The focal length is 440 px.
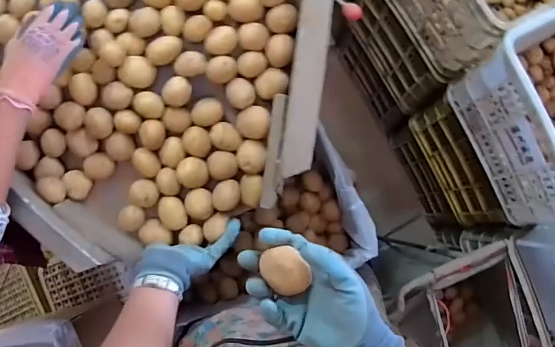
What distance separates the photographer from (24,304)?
115.6 cm

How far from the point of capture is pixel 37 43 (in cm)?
48.3

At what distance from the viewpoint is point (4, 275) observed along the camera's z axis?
1.176 metres

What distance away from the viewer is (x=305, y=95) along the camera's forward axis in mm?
560

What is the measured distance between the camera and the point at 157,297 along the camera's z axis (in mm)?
506

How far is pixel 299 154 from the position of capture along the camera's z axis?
1.878ft

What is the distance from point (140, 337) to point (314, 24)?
43.5 cm

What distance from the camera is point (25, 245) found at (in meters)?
0.695

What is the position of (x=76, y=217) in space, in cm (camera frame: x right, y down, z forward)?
(-30.0, 6.5, 61.0)

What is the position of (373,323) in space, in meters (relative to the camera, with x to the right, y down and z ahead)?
(0.097, 0.149, 0.416)

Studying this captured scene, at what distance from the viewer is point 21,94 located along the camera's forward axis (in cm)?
48.3

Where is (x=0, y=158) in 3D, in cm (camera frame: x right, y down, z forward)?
(-34.6, -2.2, 47.4)

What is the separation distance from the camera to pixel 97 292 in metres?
1.176
